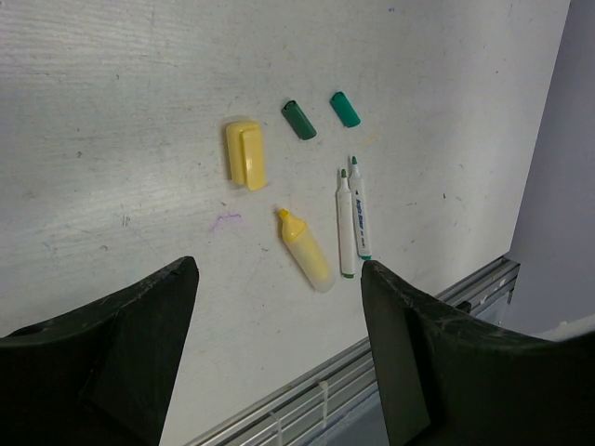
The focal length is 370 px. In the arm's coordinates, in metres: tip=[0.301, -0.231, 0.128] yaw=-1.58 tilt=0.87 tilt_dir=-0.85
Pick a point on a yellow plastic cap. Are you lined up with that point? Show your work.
Yellow plastic cap: at (244, 135)
Going straight down, the gripper lands at: (165, 207)
Gap right in the image ≈ 0.050 m
Gap up in the image ≈ 0.042 m
Image right, in the arm's axes = (cos(yaw), sin(yaw)) = (cos(-1.58), sin(-1.58)) = (-0.009, -1.000)
Image up, in the arm's axes = (-sin(yaw), cos(yaw)) = (1.000, -0.009)
Move = gap right · image right + gap up · image up = 0.050 · (-0.009, -1.000) + 0.042 · (1.000, -0.009) = (0.042, -0.050) m
Goal = tip + move = (0.301, -0.231) + (0.042, -0.050) = (0.343, -0.281) m
Length of the move = √(0.042² + (-0.050)²) = 0.065 m
Lined up (within 0.02 m)? 0.065 ≥ 0.02, so no
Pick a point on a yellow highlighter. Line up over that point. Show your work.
Yellow highlighter: at (298, 237)
Going straight down, the gripper lands at: (165, 207)
Gap right in the image ≈ 0.100 m
Gap up in the image ≈ -0.042 m
Image right, in the arm's axes = (cos(yaw), sin(yaw)) = (cos(-1.58), sin(-1.58)) = (-0.009, -1.000)
Image up, in the arm's axes = (-sin(yaw), cos(yaw)) = (1.000, -0.009)
Move = gap right · image right + gap up · image up = 0.100 · (-0.009, -1.000) + (-0.042) · (1.000, -0.009) = (-0.043, -0.100) m
Goal = tip + move = (0.301, -0.231) + (-0.043, -0.100) = (0.258, -0.331) m
Length of the move = √((-0.043)² + (-0.100)²) = 0.109 m
Lined up to begin with (within 0.02 m)? 0.109 ≥ 0.02, so no
